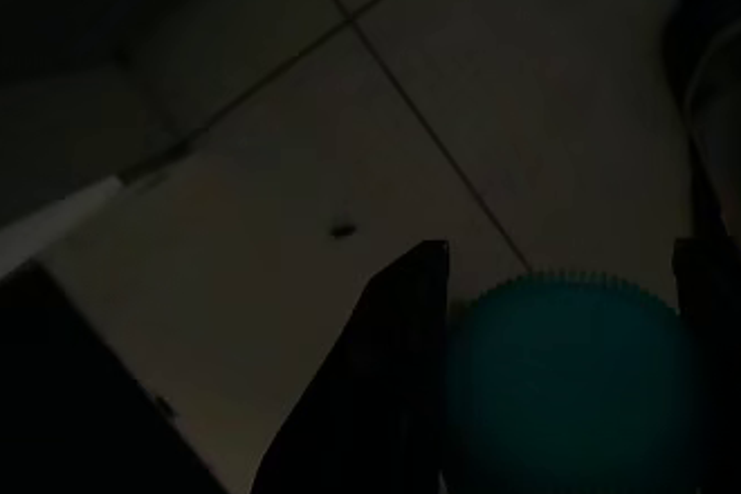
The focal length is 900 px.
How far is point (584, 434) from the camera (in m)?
0.082
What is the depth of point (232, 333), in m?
0.651
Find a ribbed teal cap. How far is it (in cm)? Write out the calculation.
Position in the image: (569, 468)
Edge pixels: (445, 425), (697, 425)
Apparent size = 697 - 445 = 252 px
Actual size: about 2.4 cm
Depth = focal length * actual size / apparent size = 900 * 2.4 / 252 = 8.6 cm
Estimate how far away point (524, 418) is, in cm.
8.3
